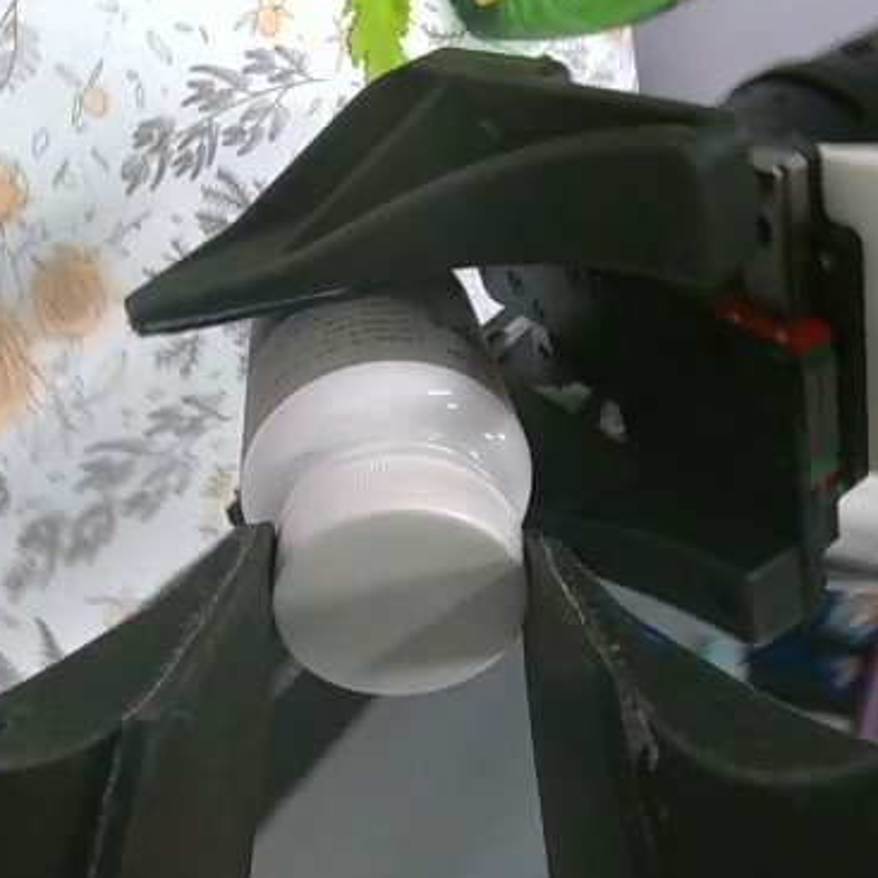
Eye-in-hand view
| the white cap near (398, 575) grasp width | 0.036 meters |
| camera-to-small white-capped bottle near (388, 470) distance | 0.136 meters |
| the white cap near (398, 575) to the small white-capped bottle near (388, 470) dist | 0.015 meters |
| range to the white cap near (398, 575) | 0.136 meters |
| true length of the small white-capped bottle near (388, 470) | 0.069 meters |
